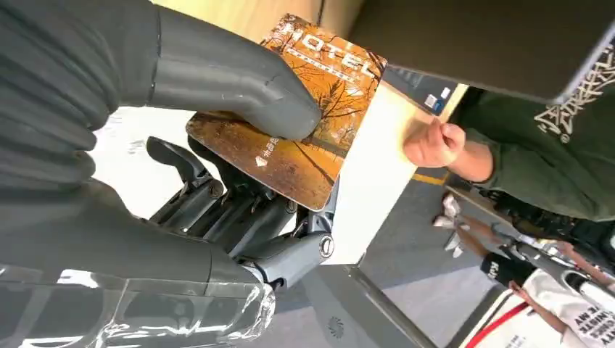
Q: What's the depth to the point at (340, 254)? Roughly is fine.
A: ~0.55 meters
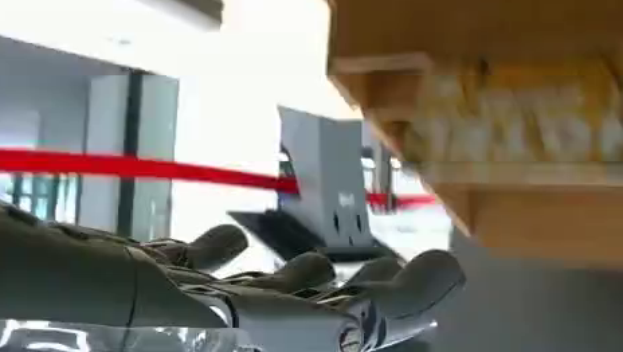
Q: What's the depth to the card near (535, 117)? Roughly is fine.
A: ~0.13 meters
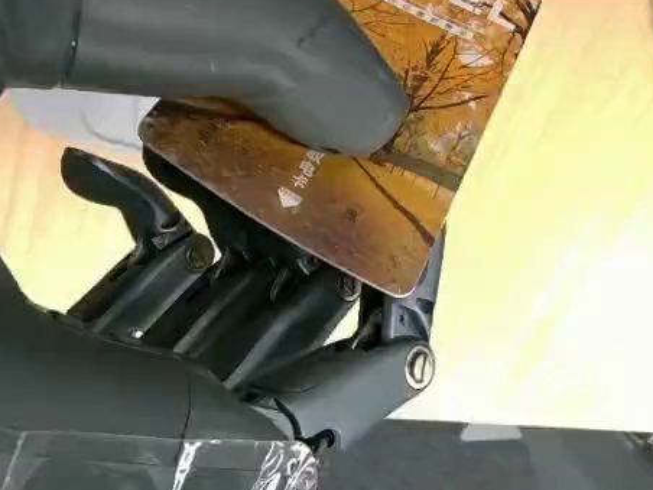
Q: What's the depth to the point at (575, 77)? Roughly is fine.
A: ~0.28 meters
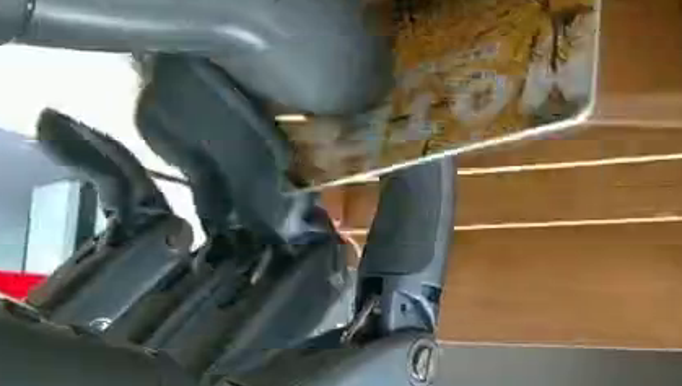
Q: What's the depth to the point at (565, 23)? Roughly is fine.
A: ~0.11 meters
